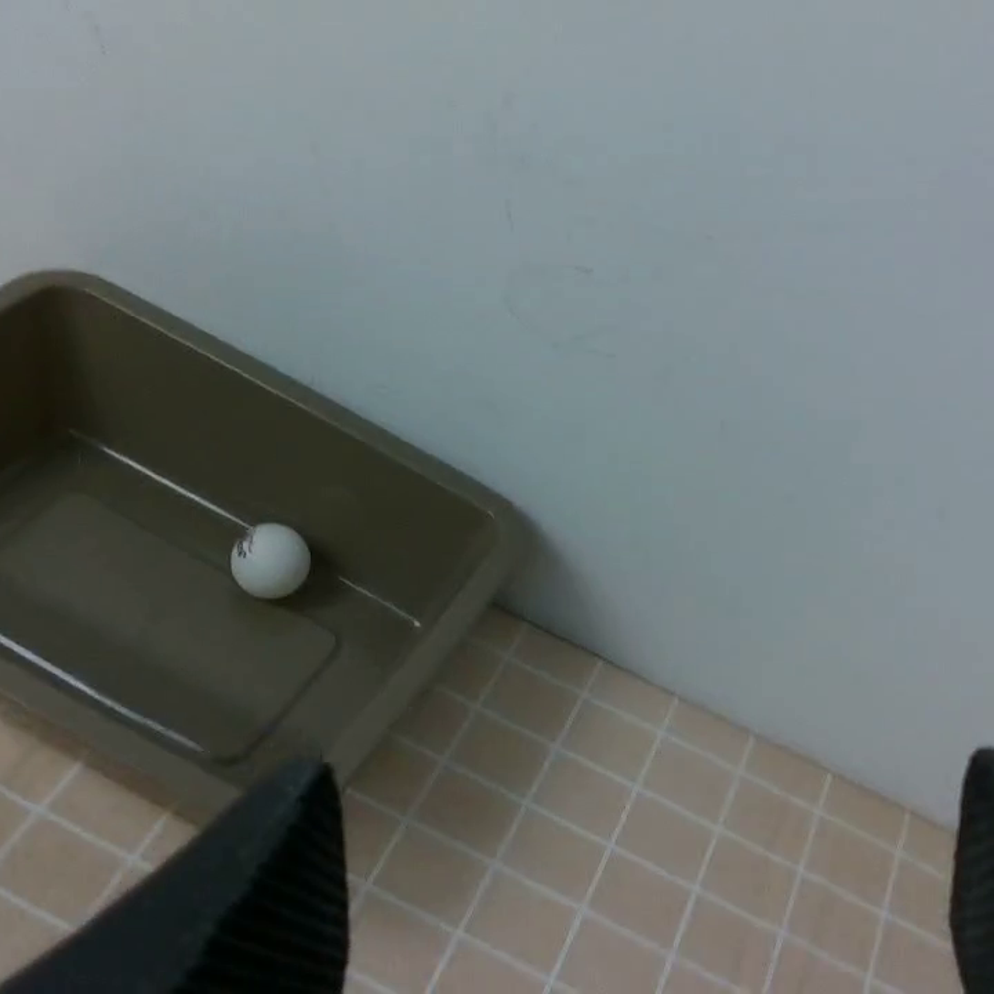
The plain ball @ (269, 557) — how wide is it in reality in centimetres? Round it. Answer: 4 centimetres
